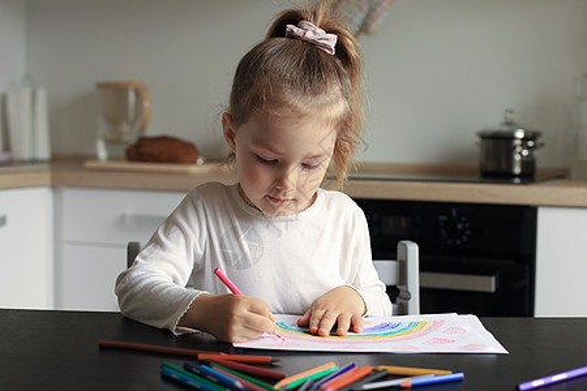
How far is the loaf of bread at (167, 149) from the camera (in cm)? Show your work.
Edge pixels: (126, 149), (199, 152)
Physical size across the view ~ 23.0 cm
Size in pixels = sqrt((199 - 126)**2 + (152 - 149)**2) = 73 px
Focal length ~ 790 px
Distance = focal length * physical size / size in pixels = 790 * 23.0 / 73 = 248.9 cm
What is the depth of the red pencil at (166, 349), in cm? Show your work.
Edge pixels: (99, 341), (217, 353)
Physical size across the view ~ 12.9 cm
Size in pixels = sqrt((217 - 99)**2 + (353 - 341)**2) = 119 px
Distance = focal length * physical size / size in pixels = 790 * 12.9 / 119 = 85.6 cm
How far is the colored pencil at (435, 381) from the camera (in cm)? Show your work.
Edge pixels: (400, 384), (464, 375)
Physical size across the view ~ 6.2 cm
Size in pixels = sqrt((464 - 400)**2 + (384 - 375)**2) = 65 px
Distance = focal length * physical size / size in pixels = 790 * 6.2 / 65 = 75.4 cm
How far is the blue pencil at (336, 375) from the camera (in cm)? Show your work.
Edge pixels: (314, 386), (355, 363)
Physical size across the view ~ 4.5 cm
Size in pixels = sqrt((355 - 314)**2 + (386 - 363)**2) = 47 px
Distance = focal length * physical size / size in pixels = 790 * 4.5 / 47 = 75.6 cm
